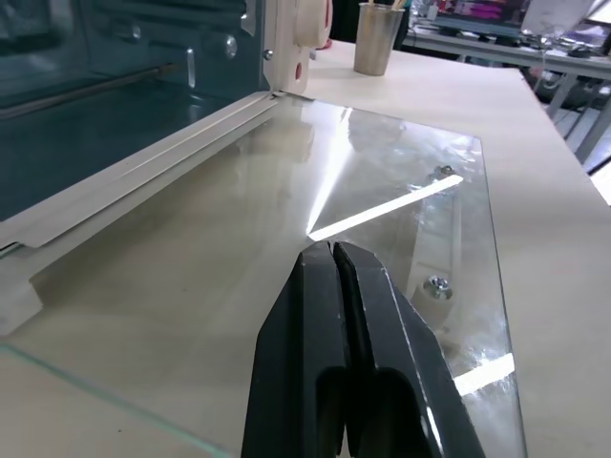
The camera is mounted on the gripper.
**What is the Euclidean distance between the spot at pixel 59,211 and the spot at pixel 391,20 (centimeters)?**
Around 53.9 centimeters, point to point.

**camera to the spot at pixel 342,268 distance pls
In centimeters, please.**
I'd estimate 7.9 centimeters.

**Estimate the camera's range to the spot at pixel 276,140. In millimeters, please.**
It's about 292 millimeters away.

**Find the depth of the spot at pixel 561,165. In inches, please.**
Somewhere near 14.2 inches.

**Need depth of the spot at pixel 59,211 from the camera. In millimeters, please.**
Depth: 140 millimeters.

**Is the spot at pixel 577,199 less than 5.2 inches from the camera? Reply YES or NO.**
NO

